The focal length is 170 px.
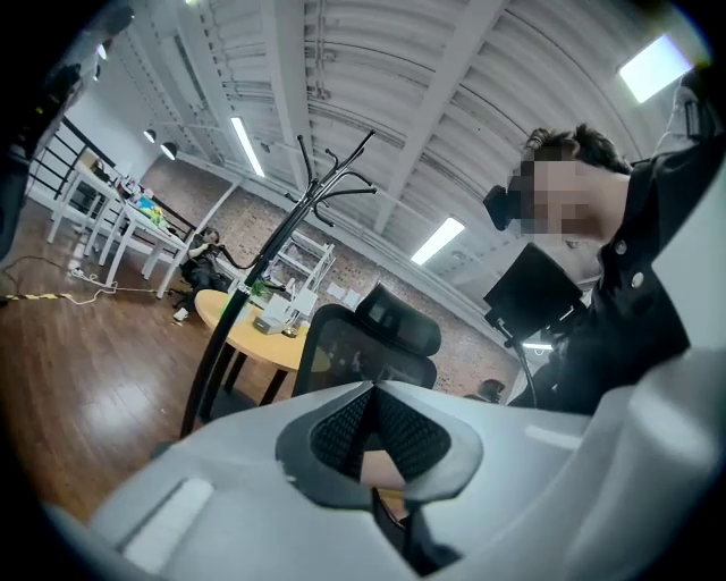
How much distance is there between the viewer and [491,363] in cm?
337.3

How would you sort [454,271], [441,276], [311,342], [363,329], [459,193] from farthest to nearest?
[441,276], [454,271], [459,193], [363,329], [311,342]

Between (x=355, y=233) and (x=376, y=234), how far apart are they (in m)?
0.41

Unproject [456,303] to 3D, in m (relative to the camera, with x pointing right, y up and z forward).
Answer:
(1.845, -0.199, 3.317)

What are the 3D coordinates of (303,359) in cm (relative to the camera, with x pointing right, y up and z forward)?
(-16.5, -16.8, 41.1)

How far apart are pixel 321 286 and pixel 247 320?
7.092 ft

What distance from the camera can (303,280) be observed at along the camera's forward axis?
9.989ft

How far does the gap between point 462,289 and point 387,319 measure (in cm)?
338.0

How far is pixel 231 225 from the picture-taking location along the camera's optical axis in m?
2.98

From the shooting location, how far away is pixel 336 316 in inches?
19.05

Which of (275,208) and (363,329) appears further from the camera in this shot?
(275,208)

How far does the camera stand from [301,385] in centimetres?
39.1

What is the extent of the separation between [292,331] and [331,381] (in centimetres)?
93.5

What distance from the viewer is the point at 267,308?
1192mm

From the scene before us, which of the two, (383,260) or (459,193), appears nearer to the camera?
(459,193)

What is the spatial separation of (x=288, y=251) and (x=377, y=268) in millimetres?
1765

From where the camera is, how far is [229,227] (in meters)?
2.96

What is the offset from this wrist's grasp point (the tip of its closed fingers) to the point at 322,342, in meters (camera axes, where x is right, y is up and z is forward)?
(-0.130, -0.079, 0.341)

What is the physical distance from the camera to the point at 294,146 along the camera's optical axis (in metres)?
1.83

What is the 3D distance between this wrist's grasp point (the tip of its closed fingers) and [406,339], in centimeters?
49.6

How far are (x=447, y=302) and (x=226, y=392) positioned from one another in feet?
12.15

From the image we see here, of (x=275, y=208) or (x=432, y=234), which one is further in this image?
(x=275, y=208)

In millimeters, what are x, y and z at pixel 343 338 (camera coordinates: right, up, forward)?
(-70, -130, 484)

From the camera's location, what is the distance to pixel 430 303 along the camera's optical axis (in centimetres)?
338.0

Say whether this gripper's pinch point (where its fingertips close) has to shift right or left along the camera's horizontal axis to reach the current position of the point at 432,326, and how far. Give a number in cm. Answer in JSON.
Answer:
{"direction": "right", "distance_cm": 23.5}

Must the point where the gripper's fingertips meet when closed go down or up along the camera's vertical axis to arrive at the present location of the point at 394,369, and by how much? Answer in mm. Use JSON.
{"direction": "down", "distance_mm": 205}

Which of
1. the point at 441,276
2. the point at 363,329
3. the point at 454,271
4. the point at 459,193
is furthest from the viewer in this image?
the point at 441,276
